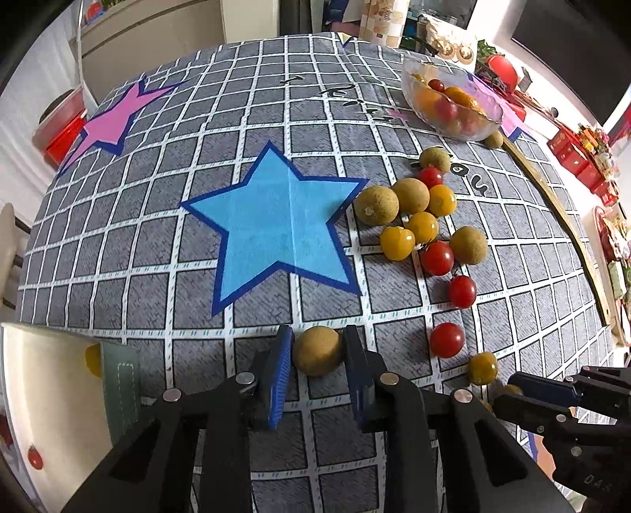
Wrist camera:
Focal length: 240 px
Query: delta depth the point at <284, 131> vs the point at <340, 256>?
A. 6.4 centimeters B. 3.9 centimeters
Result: B
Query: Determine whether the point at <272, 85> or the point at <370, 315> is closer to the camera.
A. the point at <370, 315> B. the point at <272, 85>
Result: A
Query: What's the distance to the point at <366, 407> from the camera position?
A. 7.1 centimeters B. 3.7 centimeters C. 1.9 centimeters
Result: A
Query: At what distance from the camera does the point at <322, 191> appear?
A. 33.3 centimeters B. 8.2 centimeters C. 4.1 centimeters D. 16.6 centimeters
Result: D
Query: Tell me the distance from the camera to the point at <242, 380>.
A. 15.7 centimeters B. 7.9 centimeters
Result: B
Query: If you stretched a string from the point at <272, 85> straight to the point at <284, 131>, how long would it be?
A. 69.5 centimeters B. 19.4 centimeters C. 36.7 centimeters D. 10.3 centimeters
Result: D
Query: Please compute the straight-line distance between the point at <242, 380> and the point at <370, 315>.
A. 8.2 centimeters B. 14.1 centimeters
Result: A
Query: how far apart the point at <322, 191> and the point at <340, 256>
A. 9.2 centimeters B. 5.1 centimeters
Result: B
